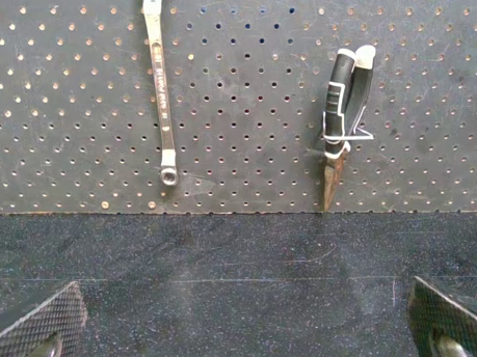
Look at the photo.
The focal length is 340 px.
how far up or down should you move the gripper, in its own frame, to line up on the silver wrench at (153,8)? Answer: up by 74 millimetres
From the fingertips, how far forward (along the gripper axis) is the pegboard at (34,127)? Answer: 238 millimetres
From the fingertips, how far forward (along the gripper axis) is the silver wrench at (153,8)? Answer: 228 millimetres
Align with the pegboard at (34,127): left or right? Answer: left
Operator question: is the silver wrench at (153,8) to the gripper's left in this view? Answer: yes
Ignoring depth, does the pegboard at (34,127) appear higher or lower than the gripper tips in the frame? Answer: higher
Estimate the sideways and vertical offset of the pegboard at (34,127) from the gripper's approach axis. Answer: left by 219 millimetres, down by 33 millimetres
